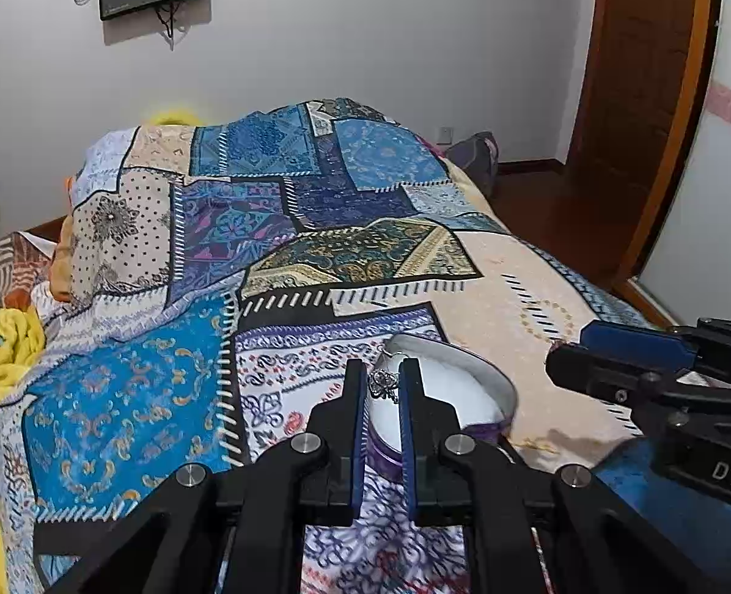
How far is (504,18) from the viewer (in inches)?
51.66

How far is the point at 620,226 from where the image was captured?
1.579 metres

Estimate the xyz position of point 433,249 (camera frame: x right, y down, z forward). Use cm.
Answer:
(7.1, -5.0, 38.8)

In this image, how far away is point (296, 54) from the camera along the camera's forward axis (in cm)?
119.6

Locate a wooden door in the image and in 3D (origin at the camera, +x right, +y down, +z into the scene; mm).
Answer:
[647,66], at (1325, -1075, 1142)

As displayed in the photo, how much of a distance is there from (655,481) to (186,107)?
1567 millimetres

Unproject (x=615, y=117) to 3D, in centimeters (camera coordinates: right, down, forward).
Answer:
(128.3, -91.2, 145.5)

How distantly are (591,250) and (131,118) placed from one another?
78.97 inches

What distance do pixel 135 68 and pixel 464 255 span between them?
1360 millimetres

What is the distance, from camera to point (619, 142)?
147.9 centimetres

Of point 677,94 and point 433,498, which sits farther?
point 677,94

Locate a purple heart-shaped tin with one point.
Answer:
(491, 403)

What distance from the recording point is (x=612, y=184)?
1607mm

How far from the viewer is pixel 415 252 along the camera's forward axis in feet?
1.235

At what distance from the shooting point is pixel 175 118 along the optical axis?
118.4 cm

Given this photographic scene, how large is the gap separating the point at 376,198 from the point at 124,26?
47.01 inches

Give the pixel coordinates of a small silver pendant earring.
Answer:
(384, 382)

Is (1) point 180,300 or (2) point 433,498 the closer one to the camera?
(2) point 433,498

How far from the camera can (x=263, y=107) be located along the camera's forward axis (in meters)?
1.297

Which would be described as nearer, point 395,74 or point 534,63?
point 395,74
